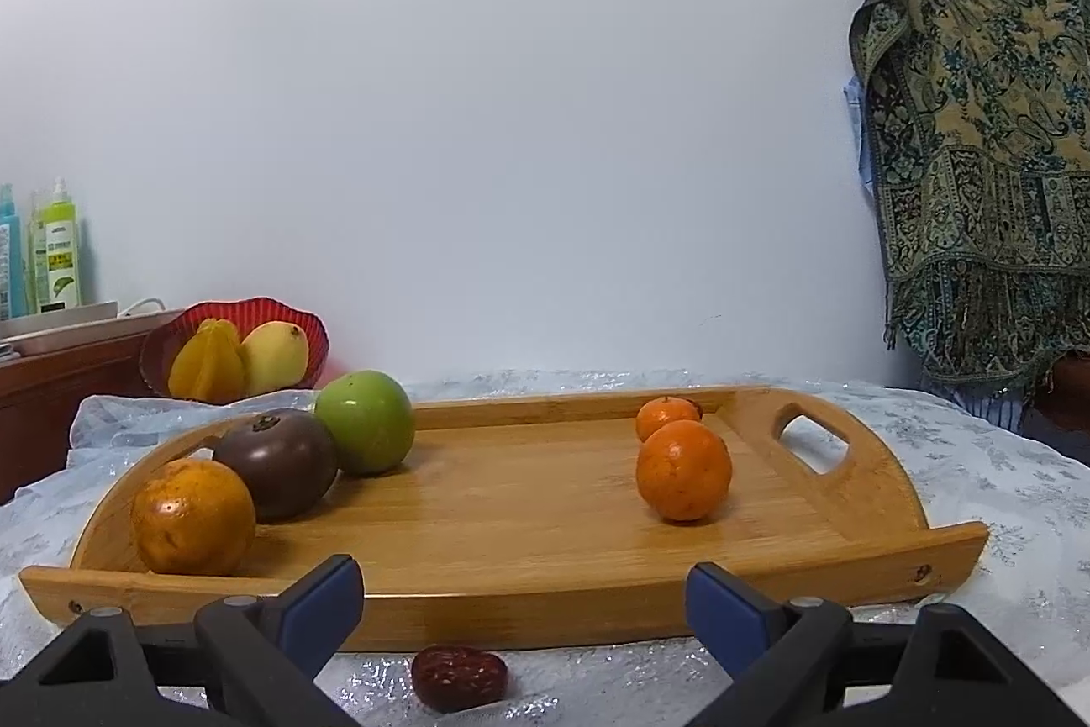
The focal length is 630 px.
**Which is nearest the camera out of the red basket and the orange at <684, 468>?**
the orange

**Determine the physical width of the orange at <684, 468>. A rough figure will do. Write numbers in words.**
four centimetres

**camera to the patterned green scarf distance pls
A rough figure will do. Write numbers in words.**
fifty-eight centimetres

